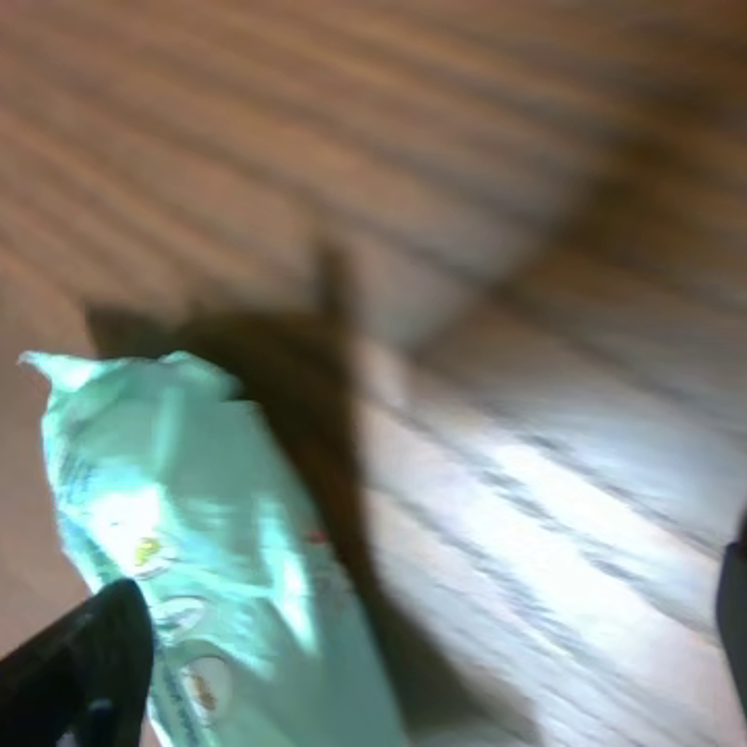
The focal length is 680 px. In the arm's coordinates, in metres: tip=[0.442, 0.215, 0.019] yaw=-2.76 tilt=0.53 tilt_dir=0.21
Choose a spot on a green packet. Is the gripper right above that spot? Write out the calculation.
Green packet: pixel (179, 494)
Where the gripper would land: (493, 522)
Offset right in the image ≈ -0.052 m
Offset up in the image ≈ 0.002 m
Image right, in the arm's axes = (cos(yaw), sin(yaw)) = (cos(-2.76), sin(-2.76)) = (-0.928, -0.372)
Image up, in the arm's axes = (-sin(yaw), cos(yaw)) = (0.372, -0.928)
Move = offset right × image right + offset up × image up = -0.052 × (-0.928, -0.372) + 0.002 × (0.372, -0.928) = (0.049, 0.017) m
New position = tip + move = (0.442, 0.215) + (0.049, 0.017) = (0.491, 0.232) m
Length of the move = √(0.049² + 0.017²) = 0.052 m
Lined up (within 0.02 m)? 0.052 ≥ 0.02, so no
